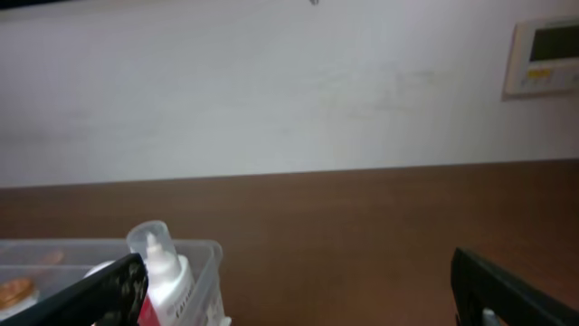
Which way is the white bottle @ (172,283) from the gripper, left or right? Left, that's it.
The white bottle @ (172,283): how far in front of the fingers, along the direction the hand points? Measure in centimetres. Roughly 10.1 centimeters.
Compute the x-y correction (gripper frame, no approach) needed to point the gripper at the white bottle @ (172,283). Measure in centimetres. Go 9.3 centimeters left and 11.6 centimeters down.
